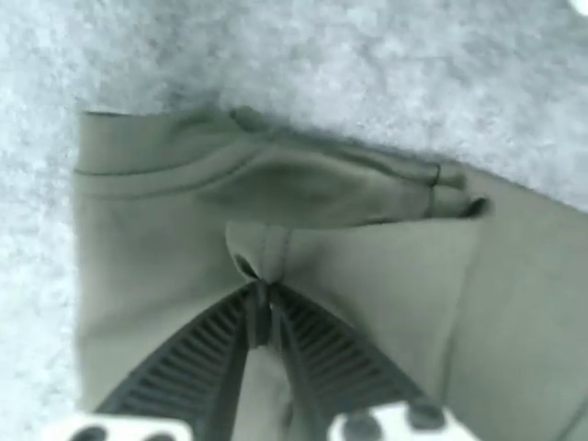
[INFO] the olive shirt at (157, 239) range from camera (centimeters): 13.5
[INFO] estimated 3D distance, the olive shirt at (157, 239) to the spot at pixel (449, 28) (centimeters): 10.8
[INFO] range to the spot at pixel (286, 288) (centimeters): 12.9
